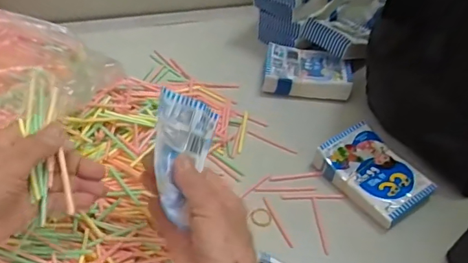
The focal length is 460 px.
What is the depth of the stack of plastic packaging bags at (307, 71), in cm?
58.7
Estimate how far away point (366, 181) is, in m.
0.467
